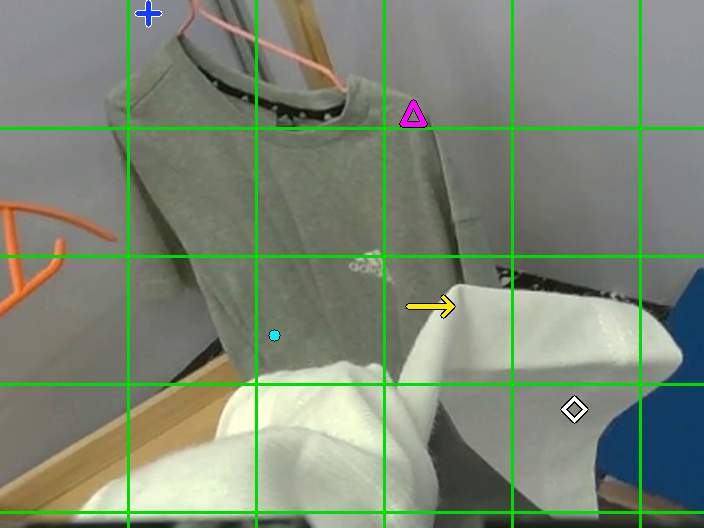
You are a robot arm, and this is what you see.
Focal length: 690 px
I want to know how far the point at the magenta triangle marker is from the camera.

0.523 metres

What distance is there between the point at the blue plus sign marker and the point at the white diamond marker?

0.875 metres

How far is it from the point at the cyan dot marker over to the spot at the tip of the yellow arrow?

0.662 metres

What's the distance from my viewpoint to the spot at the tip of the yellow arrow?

0.149 metres

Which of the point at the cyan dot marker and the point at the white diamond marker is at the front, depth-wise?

The point at the white diamond marker

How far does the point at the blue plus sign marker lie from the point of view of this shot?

0.907 metres

